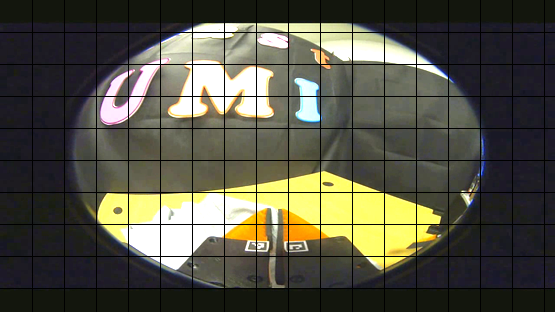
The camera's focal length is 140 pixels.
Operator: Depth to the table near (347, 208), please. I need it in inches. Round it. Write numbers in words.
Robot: seventeen inches
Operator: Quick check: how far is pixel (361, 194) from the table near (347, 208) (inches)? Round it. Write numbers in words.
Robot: six inches
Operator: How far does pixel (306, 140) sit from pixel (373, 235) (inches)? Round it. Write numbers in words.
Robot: twenty-one inches
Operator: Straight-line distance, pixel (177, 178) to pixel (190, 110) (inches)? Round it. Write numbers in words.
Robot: eleven inches
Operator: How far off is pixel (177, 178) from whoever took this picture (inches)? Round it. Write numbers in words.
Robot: sixteen inches
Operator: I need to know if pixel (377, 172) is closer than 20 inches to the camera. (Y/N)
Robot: N
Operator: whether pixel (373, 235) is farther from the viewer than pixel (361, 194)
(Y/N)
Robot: N
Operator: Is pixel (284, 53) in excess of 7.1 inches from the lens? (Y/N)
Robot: Y
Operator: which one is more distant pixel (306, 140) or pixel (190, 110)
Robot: pixel (306, 140)
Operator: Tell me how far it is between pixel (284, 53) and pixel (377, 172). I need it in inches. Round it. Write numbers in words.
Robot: thirty-three inches
